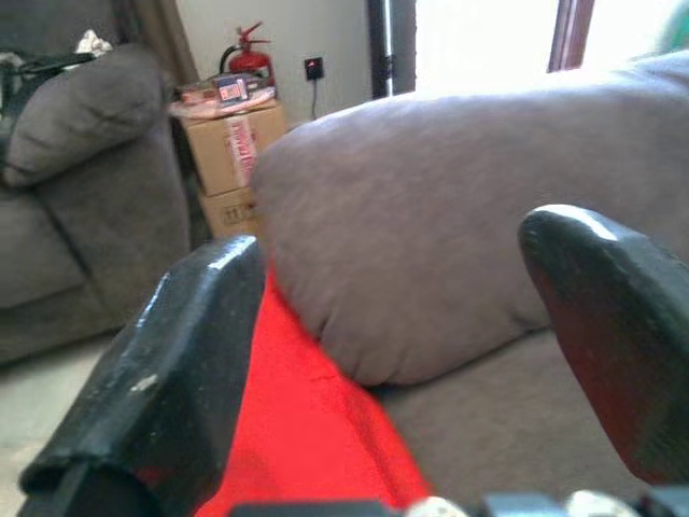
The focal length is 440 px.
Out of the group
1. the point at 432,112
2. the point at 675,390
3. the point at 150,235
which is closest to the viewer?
the point at 675,390

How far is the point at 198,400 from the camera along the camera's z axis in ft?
0.206

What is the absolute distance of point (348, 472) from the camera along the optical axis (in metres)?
0.233

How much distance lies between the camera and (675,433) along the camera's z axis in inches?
2.43

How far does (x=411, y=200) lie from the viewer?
301 millimetres

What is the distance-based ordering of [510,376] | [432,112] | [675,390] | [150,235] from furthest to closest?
[150,235] > [432,112] > [510,376] > [675,390]

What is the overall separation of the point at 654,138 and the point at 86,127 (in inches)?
30.45

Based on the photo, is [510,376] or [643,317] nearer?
[643,317]

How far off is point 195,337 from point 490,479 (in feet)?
0.783

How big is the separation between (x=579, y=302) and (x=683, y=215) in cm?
35.3

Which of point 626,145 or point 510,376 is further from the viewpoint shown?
point 626,145

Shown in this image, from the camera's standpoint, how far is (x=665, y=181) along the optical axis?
349 millimetres

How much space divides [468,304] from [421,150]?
0.118 m

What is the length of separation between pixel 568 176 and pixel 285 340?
247mm

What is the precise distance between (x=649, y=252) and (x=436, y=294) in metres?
0.219

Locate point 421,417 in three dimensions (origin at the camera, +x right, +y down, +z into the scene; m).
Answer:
(0.051, 0.107, 0.286)

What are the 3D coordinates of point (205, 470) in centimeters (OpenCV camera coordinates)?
(-2.1, 3.3, 6.6)

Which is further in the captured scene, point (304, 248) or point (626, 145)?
point (626, 145)

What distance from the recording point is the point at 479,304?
29.5cm

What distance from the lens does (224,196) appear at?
3.371ft

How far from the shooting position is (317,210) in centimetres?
31.0

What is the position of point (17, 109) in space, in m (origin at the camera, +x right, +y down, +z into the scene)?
(-0.547, -0.246, 0.721)

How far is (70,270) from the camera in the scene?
82.5cm
